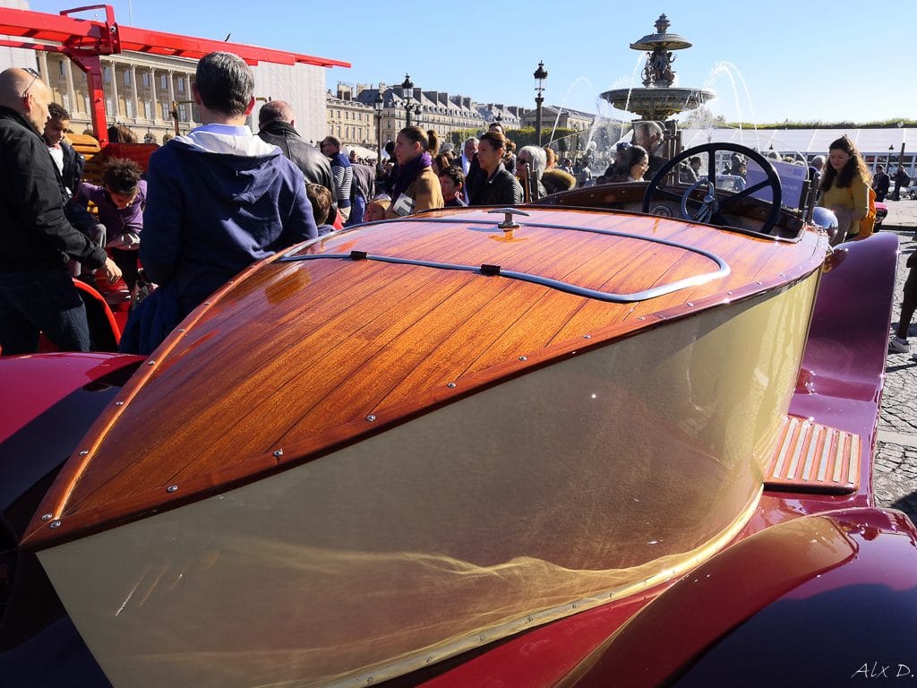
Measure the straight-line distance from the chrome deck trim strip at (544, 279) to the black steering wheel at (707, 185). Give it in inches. 52.3
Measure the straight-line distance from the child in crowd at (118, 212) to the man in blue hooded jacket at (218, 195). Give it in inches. 71.8
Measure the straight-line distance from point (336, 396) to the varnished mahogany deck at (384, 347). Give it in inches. 6.1
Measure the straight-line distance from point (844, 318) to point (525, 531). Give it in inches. 79.1
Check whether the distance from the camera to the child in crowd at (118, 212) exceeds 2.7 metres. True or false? True.
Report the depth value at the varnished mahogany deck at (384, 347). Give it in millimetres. 1674
